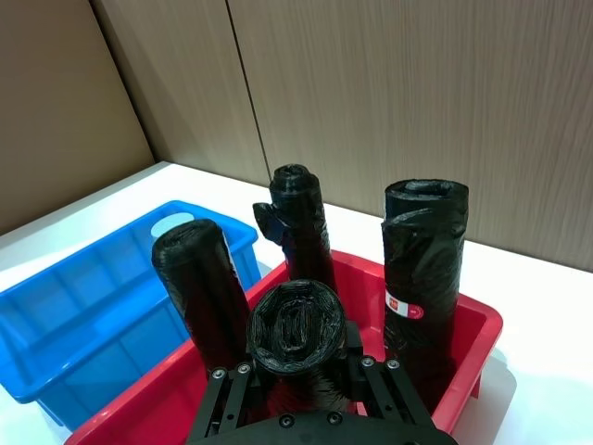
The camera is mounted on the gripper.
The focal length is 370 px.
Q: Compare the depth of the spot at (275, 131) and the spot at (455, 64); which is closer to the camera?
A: the spot at (455, 64)
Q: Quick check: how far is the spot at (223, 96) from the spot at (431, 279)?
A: 492mm
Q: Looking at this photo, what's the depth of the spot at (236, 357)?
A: 243mm
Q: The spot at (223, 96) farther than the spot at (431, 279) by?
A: 382mm
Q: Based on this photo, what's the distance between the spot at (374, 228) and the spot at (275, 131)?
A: 211mm
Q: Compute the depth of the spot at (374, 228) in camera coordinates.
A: 480mm
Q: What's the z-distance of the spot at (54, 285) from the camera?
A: 405mm
